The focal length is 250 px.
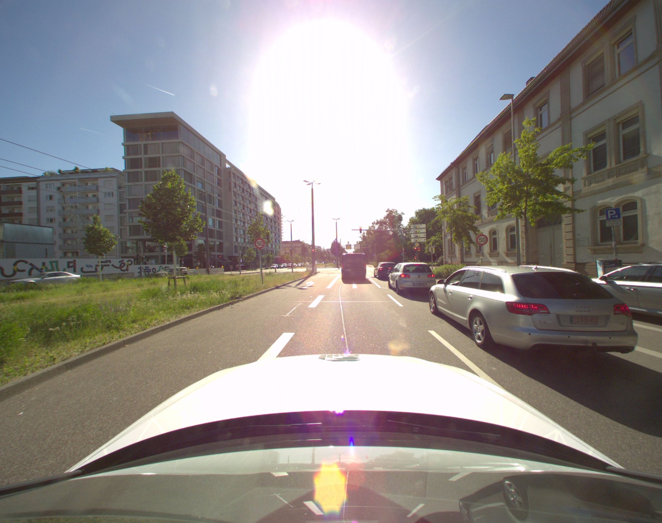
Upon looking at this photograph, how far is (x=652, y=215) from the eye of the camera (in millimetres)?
10158

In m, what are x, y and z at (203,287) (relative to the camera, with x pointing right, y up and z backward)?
(-5.72, -1.17, -10.71)

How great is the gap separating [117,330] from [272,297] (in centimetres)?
579

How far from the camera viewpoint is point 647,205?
10.3 meters

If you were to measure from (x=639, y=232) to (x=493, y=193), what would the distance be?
5.85 m

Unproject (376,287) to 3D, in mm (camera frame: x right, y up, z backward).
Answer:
(2363, -1577, -14515)

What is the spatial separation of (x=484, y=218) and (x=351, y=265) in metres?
13.4

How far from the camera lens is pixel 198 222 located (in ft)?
36.8

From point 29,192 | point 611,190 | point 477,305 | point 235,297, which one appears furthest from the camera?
point 29,192

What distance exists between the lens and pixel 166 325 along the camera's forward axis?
576cm

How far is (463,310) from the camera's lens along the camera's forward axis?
197 inches

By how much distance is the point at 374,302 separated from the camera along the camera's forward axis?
8984mm

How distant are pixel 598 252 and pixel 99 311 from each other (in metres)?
20.3

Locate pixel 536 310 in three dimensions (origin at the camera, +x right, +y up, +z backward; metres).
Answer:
(2.84, -0.71, -3.51)

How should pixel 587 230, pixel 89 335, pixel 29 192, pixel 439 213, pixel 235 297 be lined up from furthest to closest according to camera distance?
pixel 29 192 → pixel 439 213 → pixel 587 230 → pixel 235 297 → pixel 89 335

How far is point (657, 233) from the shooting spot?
10.0 meters

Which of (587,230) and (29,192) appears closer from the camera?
(587,230)

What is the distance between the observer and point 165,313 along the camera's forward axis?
7101 millimetres

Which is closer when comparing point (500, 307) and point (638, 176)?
point (500, 307)

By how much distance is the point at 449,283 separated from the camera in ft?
21.5

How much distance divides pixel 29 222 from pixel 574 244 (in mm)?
106082

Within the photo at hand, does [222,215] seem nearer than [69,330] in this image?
No

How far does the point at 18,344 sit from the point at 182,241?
719 cm
